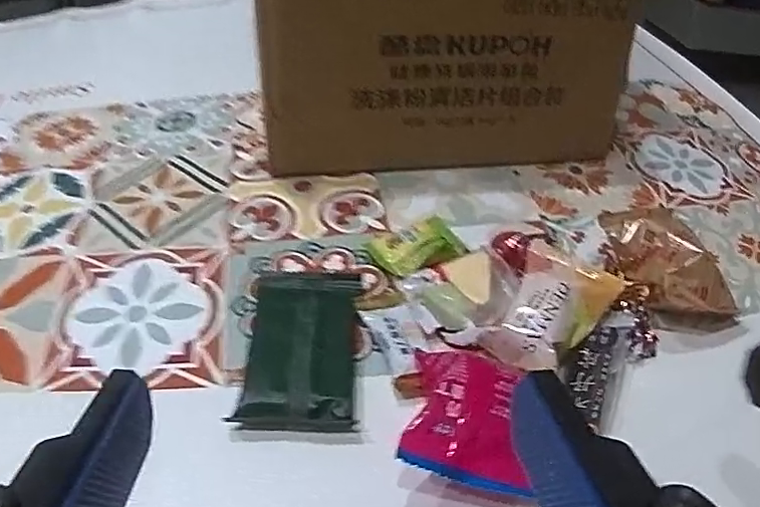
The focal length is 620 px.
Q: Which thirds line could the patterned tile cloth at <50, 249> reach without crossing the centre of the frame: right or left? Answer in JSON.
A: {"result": "left"}
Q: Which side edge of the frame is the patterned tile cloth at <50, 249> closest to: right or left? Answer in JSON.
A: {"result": "left"}
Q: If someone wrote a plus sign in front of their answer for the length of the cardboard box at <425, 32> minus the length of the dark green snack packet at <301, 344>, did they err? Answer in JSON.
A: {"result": "no"}
